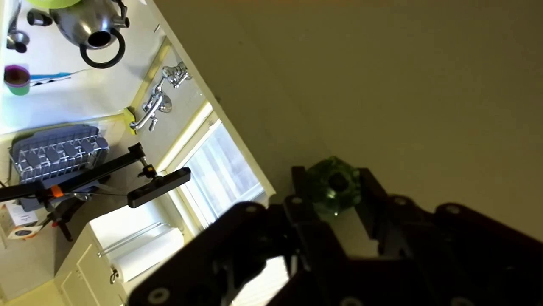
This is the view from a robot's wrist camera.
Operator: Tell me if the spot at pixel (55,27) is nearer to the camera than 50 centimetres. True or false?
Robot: false
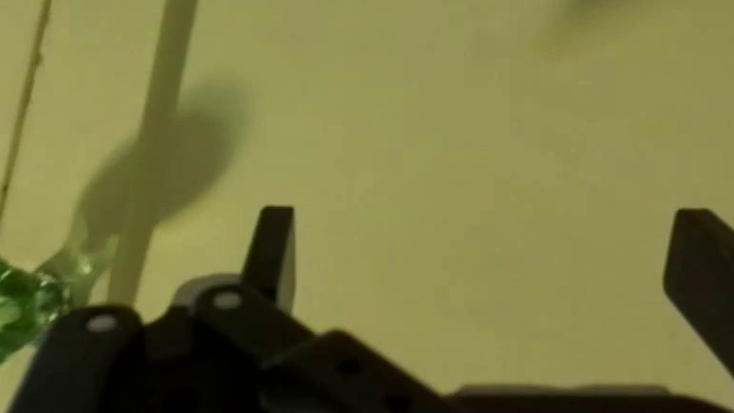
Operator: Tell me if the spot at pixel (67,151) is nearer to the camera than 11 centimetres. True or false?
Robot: false
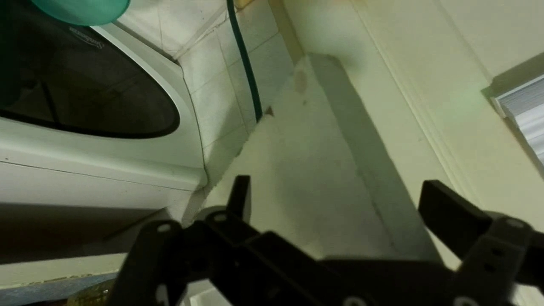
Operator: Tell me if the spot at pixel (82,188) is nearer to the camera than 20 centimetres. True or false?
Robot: false
